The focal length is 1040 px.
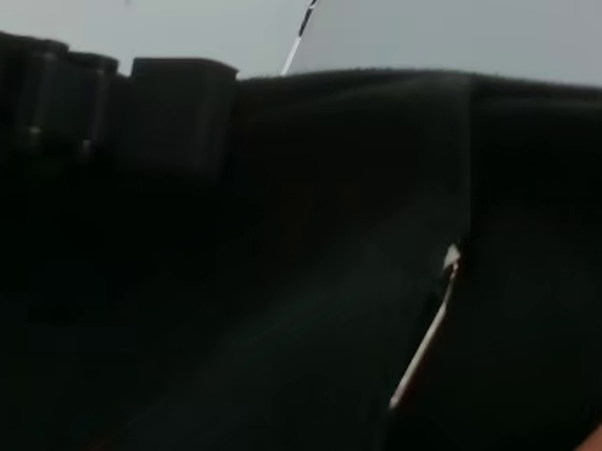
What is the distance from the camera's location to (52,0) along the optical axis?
78.7 cm

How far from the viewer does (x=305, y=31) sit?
931mm

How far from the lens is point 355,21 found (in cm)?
88.6

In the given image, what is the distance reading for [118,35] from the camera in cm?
82.8

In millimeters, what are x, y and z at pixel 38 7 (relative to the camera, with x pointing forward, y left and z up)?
(781, 199, 165)

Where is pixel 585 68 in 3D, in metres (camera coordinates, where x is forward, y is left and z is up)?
(0.701, -0.189, 0.105)

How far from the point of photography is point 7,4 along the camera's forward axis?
76.5 cm

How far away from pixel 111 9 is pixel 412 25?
0.24m

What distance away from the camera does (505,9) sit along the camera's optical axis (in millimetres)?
769

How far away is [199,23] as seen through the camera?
875 mm

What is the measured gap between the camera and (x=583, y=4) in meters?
0.72
